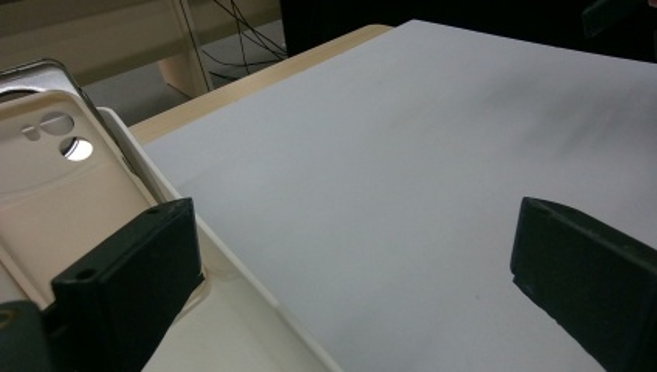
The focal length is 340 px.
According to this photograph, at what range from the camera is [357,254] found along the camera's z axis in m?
0.250

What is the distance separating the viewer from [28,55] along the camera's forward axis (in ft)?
3.992

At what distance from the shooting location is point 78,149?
229 mm

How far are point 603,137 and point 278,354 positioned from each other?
367 mm

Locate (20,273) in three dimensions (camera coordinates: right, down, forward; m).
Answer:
(-0.172, 0.049, 0.187)

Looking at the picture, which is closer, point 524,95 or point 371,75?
point 524,95

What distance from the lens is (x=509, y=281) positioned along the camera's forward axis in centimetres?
22.6

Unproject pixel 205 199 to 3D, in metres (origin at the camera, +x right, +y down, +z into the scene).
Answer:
(-0.112, 0.012, 0.306)

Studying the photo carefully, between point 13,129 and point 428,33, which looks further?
point 428,33

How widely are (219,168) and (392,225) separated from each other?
0.598 feet

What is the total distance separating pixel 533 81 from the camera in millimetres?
425

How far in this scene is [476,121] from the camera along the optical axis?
371mm

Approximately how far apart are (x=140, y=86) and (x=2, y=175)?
86.79 inches

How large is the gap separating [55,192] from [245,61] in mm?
2013

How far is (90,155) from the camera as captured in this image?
9.00 inches

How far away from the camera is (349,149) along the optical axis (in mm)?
348

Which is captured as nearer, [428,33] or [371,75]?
[371,75]
